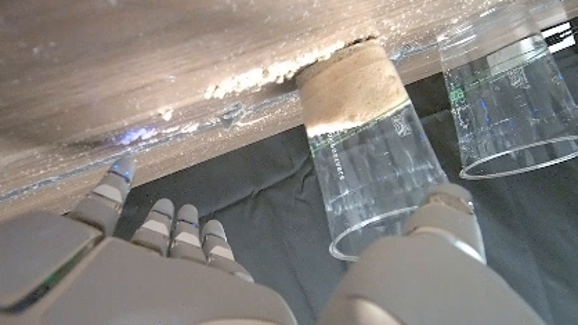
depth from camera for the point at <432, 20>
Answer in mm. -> 252 mm.
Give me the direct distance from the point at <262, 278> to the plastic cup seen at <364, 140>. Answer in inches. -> 15 in.
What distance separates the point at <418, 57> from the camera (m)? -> 0.39 m.
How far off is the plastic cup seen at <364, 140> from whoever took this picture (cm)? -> 21 cm.
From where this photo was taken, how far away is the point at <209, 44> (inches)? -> 5 in.
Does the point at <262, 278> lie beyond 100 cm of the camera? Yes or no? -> No.
